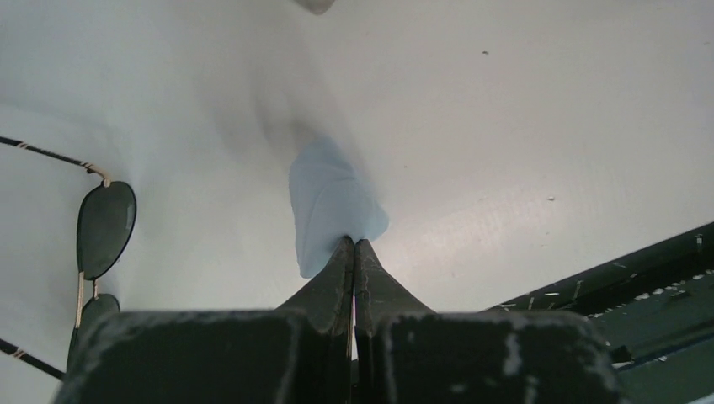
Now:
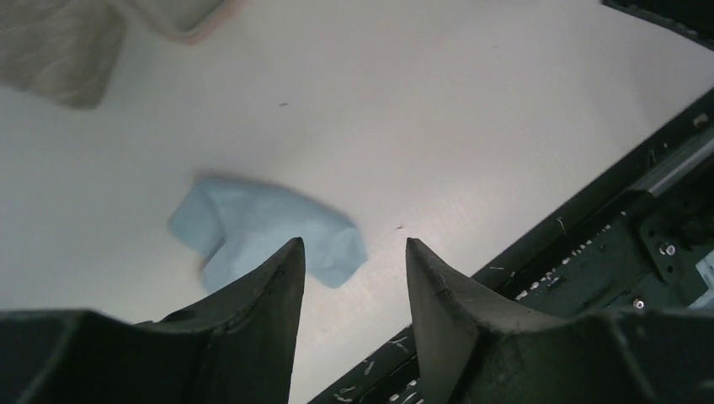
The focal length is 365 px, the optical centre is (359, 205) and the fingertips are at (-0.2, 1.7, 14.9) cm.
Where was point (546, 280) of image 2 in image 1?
[671, 290]
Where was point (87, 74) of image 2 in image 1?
out of view
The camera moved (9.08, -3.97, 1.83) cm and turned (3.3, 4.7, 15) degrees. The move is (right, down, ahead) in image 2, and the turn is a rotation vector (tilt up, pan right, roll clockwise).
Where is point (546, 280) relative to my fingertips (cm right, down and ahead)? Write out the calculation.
Match in image 1: (671, 290)
Lens distortion: small
Corrected for the turn = (671, 290) rotated by (-3.3, -4.7, -15) degrees = (638, 230)
Shift in x = 638 - 546 = 92 px
Pixels from centre = 638 - 359 = 279 px
Depth = (focal length · move right - pixels from centre · move ahead) / shift = (365 · 9.08 - 279 · 1.83) / 92 = (3314.2 - 510.57) / 92 = 2803.63 / 92 = 30.5 cm
Right of the camera = (x - centre x) · depth / focal length = (546 - 359) · 30.5 / 365 = 15.6 cm
Down from the camera = (y - centre y) · depth / focal length = (280 - 205) · 30.5 / 365 = 6.3 cm
From the fingertips = (right, down, depth) - fingertips = (15.6, 6.3, 30.5) - (-0.2, 1.7, 14.9) = (15.8, 4.6, 15.6) cm
Between the fingers? no
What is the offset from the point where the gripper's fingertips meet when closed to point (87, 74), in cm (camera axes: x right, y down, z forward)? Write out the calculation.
Match in image 1: out of view, so can't triangulate
Depth by eye ≈ 20.1 cm
Right of the camera ≈ -15.2 cm
Down from the camera ≈ -7.3 cm
From the fingertips = (right, down, depth) - fingertips = (-15.2, -7.3, 20.1) - (-0.2, 1.7, 14.9) = (-15.0, -9.0, 5.2) cm
Between the fingers? no
